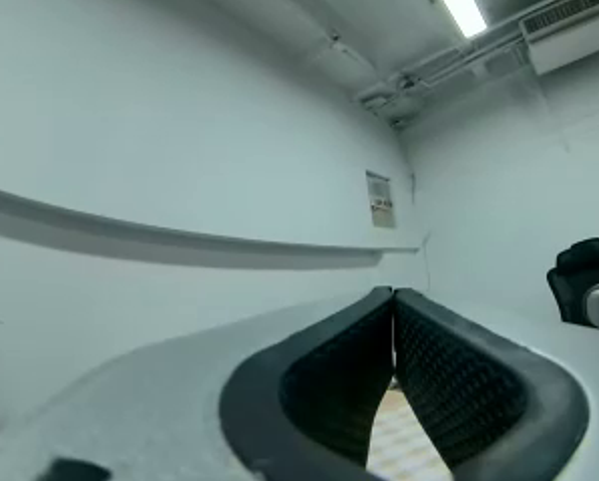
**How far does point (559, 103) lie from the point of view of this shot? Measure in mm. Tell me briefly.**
The z-distance from the camera to point (559, 103) is 2008 millimetres.

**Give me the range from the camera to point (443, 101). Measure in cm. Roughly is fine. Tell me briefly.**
Point (443, 101) is at a depth of 296 centimetres.

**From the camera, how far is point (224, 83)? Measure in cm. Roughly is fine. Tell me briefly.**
Seen from the camera, point (224, 83) lies at a depth of 185 centimetres.

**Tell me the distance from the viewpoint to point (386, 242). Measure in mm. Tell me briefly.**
From the viewpoint of this photo, point (386, 242) is 2774 millimetres away.

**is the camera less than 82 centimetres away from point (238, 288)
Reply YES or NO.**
NO

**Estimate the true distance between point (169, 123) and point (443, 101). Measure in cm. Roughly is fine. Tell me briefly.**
The distance from point (169, 123) to point (443, 101) is 289 centimetres.

